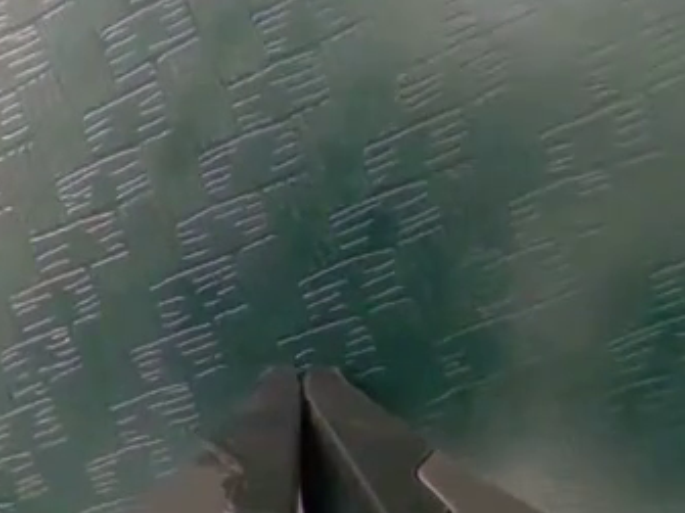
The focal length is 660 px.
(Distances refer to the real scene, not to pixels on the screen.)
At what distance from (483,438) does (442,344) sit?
0.056ft

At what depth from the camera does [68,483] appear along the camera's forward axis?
0.368ft

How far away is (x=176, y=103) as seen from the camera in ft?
0.34

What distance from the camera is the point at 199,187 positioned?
0.10 m

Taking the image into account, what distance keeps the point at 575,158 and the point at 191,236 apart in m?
0.06

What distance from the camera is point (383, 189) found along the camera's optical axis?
0.10 m

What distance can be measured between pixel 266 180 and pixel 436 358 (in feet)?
0.13

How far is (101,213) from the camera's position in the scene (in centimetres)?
10.6

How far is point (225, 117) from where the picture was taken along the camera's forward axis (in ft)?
0.34

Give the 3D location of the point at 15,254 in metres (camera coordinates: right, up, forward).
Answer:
(-0.056, 0.000, 0.107)

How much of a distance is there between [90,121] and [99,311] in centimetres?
3.2

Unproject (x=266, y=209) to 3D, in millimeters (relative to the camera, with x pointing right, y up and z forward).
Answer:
(-12, 7, 105)

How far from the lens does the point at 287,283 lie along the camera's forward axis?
0.351 ft

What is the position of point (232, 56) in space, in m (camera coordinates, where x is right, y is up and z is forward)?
(-0.017, 0.031, 0.102)

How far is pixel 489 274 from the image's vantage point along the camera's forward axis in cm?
10.6

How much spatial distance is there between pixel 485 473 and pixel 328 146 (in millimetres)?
59

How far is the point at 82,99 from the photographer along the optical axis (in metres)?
0.10
